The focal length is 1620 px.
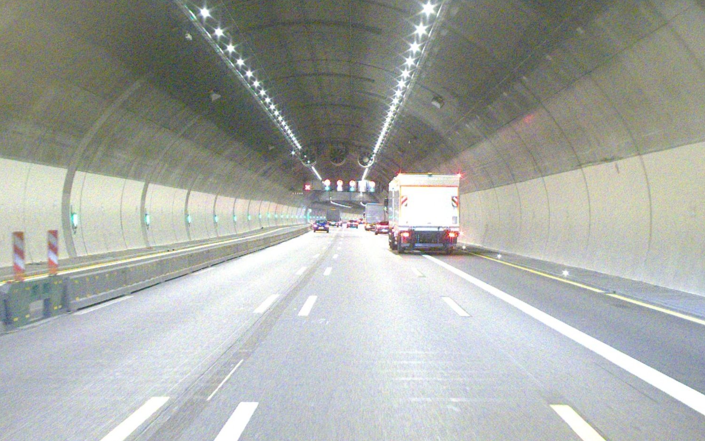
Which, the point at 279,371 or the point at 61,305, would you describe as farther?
the point at 61,305

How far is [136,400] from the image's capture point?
13568 millimetres

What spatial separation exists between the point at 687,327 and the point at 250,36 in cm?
3500

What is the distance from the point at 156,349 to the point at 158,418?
669 cm

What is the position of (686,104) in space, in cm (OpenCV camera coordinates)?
(667, -230, 3225)

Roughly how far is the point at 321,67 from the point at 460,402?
195ft

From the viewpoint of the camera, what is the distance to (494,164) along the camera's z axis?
3133 inches

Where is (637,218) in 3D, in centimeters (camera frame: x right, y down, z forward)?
(743, -5, 4217)

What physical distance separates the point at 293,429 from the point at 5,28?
82.3 ft

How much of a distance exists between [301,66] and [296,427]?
5943 cm

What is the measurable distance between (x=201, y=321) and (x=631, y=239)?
2180 centimetres

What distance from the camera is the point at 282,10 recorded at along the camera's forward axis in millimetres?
51208

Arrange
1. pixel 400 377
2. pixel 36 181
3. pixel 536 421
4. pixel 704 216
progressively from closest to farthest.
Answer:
pixel 536 421 → pixel 400 377 → pixel 704 216 → pixel 36 181

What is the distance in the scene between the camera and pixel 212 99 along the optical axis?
69.5 m

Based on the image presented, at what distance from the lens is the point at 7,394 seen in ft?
46.1

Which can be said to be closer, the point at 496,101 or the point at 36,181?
the point at 36,181

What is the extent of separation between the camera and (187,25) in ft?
159

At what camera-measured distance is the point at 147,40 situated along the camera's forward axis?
47.3 metres

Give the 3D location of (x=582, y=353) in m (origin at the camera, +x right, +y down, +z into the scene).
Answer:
(2.67, 1.53, 18.70)

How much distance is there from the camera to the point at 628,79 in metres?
35.9

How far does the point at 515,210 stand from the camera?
77.5m

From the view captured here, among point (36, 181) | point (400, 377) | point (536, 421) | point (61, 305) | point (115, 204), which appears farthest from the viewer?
point (115, 204)

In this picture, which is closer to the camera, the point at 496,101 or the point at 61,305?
the point at 61,305
